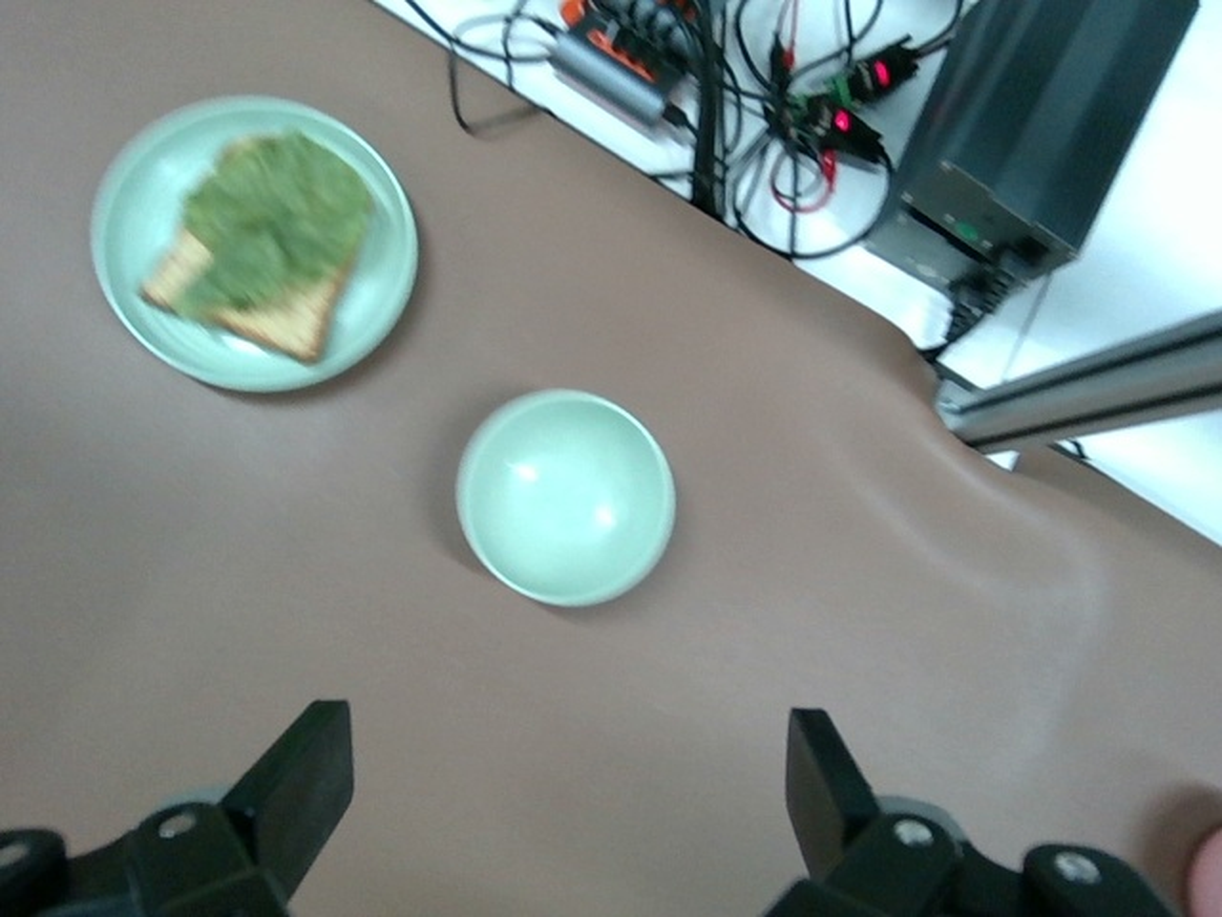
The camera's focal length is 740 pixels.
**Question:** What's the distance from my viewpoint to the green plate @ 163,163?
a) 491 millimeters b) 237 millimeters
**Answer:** a) 491 millimeters

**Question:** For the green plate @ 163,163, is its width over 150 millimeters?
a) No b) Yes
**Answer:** b) Yes

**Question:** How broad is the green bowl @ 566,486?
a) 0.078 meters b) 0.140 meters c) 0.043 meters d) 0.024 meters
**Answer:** b) 0.140 meters

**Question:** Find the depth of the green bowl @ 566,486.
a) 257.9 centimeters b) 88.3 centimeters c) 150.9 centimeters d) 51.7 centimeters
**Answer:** d) 51.7 centimeters

